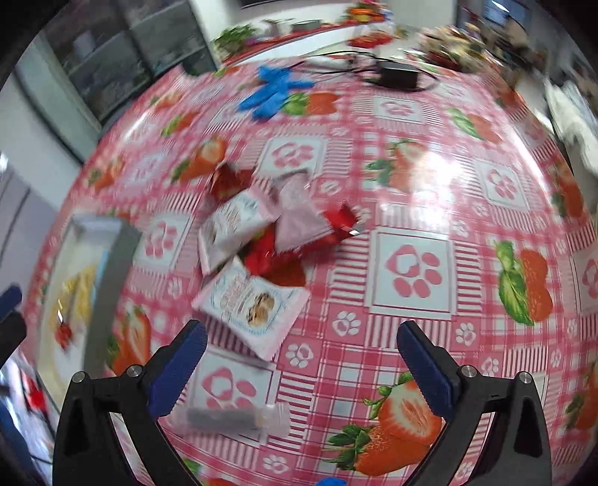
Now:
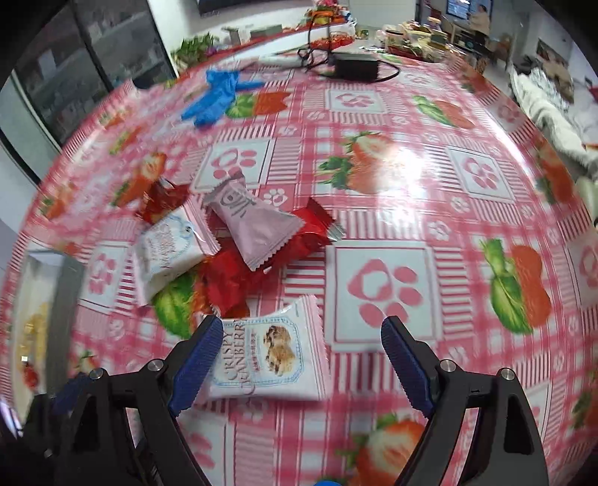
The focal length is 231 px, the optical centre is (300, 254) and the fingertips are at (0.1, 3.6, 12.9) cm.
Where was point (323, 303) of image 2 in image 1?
[365, 273]
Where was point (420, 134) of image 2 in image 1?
[452, 145]
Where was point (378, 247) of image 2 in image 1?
[410, 235]
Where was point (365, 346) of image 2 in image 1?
[396, 311]
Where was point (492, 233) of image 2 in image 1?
[505, 236]
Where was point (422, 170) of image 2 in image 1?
[451, 177]
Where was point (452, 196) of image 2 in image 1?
[474, 201]
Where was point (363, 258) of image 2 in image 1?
[398, 243]
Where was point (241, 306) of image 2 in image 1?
[299, 272]
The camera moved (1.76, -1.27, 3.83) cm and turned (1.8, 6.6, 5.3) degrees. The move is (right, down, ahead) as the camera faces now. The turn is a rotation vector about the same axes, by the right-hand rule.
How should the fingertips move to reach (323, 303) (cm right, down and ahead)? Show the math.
In image 1: (365, 273)
Lens distortion: small
Corrected for the turn = (365, 273) rotated by (-1.8, -6.6, -5.3) degrees = (339, 275)
Parallax in y = 275 - 303 = -28 px
Pixels from centre = 275 - 254 = 21 px
Depth = (focal length · move down - pixels from centre · move ahead) / parallax = (231 · (-1.27) - 21 · 3.83) / (-28) = (-293.37 - 80.43) / (-28) = -373.8 / (-28) = 13.3 cm
Right of the camera = (x - centre x) · depth / focal length = (323 - 300) · 13.3 / 231 = 1.3 cm
Down from the camera = (y - centre y) · depth / focal length = (303 - 254) · 13.3 / 231 = 2.8 cm
From the fingertips = (right, down, depth) - fingertips = (1.3, 2.8, 13.3) - (0.1, 3.6, 12.9) = (1.2, -0.8, 0.4) cm
Between the fingers? maybe
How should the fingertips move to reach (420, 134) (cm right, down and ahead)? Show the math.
In image 1: (452, 145)
Lens distortion: too large to triangulate
Depth by eye ≈ 20.3 cm
Right of the camera ≈ 13.1 cm
Down from the camera ≈ -13.2 cm
From the fingertips = (right, down, depth) - fingertips = (13.1, -13.2, 20.3) - (0.1, 3.6, 12.9) = (13.0, -16.8, 7.4) cm
Between the fingers? no
